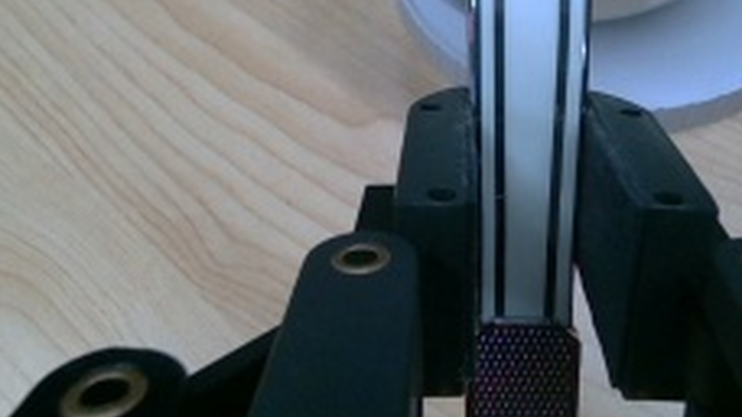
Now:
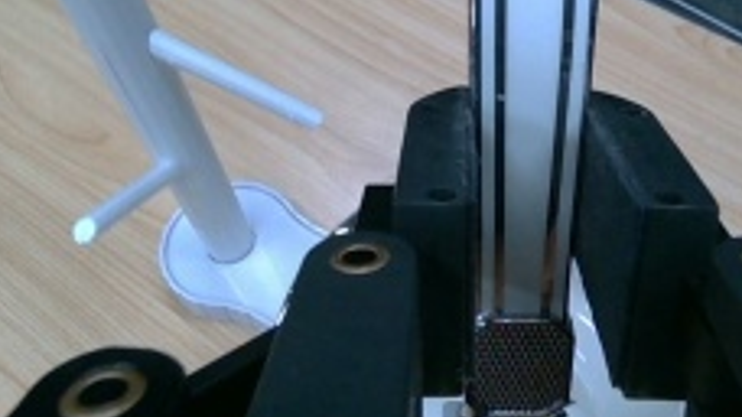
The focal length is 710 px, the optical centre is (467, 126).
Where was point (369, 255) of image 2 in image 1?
on the gripper
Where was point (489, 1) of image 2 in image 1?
moved
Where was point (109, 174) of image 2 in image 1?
out of view
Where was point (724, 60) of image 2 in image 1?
out of view
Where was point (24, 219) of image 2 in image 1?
out of view
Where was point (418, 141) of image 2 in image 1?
on the gripper
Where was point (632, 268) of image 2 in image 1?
on the gripper
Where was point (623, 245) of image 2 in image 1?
on the gripper
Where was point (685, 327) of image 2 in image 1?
on the gripper
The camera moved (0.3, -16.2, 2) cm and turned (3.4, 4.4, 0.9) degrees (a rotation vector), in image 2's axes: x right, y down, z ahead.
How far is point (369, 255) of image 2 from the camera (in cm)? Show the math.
In image 1: it moves with the camera, so can't triangulate
Estimated depth ≈ 7.4 cm
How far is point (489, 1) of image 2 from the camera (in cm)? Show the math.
In image 1: it moved, so can't triangulate
Estimated depth ≈ 8.9 cm
